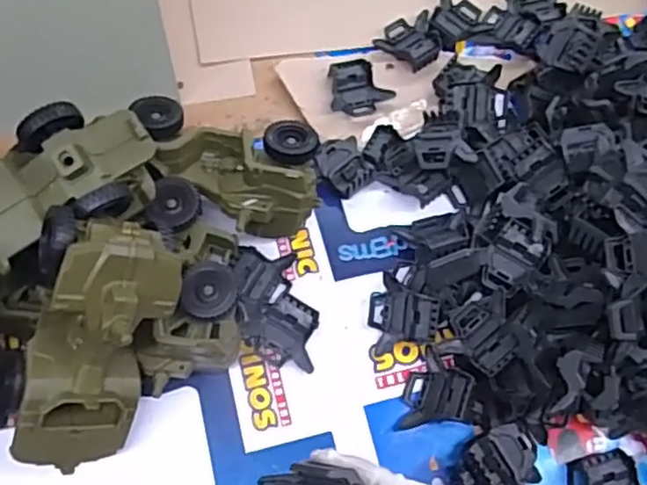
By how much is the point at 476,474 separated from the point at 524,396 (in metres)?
0.068

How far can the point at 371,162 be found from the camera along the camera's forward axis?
0.598 m

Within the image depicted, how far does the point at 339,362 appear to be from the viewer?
543mm

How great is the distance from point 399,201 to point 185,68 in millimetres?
247

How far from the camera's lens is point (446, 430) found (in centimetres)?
52.1

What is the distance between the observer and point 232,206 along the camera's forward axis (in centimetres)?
52.3

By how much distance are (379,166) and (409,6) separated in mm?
200

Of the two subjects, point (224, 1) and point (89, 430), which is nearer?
point (89, 430)

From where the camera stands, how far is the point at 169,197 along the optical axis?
1.669ft

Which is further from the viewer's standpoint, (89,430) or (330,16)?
(330,16)

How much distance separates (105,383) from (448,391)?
0.834ft

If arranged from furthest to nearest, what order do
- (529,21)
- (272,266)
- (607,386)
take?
(529,21) > (272,266) > (607,386)

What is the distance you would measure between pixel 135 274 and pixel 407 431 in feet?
0.816

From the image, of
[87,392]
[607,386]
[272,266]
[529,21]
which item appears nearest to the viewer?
[87,392]

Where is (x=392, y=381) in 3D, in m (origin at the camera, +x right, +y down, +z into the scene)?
(0.056, 0.113, 0.535)

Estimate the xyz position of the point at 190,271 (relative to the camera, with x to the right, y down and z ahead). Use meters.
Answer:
(-0.097, 0.021, 0.484)

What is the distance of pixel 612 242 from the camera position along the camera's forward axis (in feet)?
1.567

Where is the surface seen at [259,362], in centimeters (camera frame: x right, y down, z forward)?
(-5.2, 9.7, 53.4)

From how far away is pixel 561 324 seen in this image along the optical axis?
0.498 m

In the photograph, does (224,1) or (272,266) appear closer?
(272,266)

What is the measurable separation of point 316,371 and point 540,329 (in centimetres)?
17.8

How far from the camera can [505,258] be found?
522 millimetres

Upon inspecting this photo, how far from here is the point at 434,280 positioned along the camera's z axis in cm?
52.7
